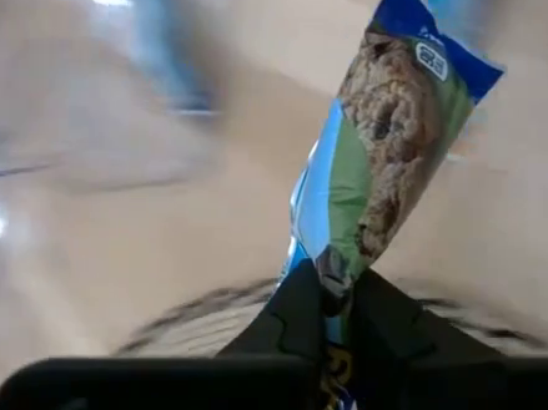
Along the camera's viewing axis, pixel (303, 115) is 8.3 in out.
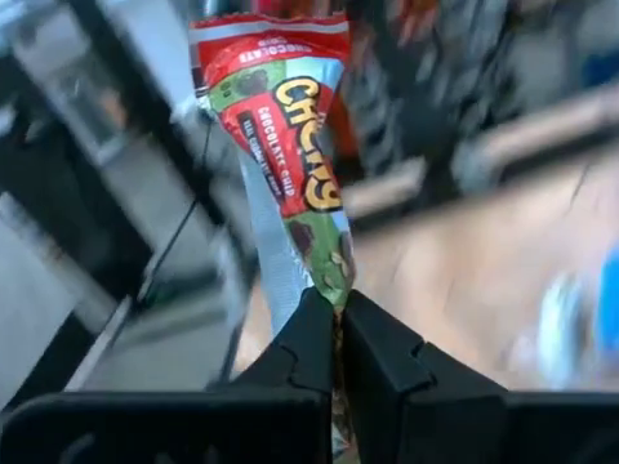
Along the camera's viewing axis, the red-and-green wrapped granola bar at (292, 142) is 4.3 in out.
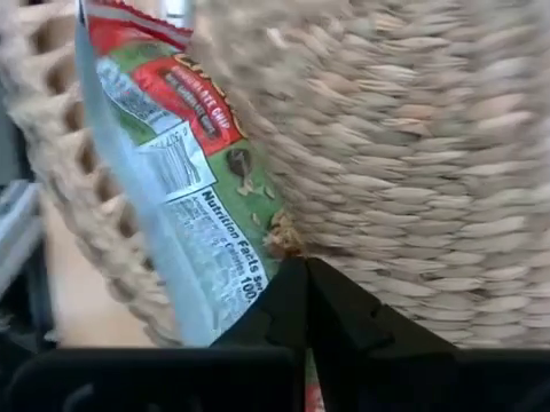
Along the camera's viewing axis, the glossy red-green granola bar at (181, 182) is 4.1 in out.
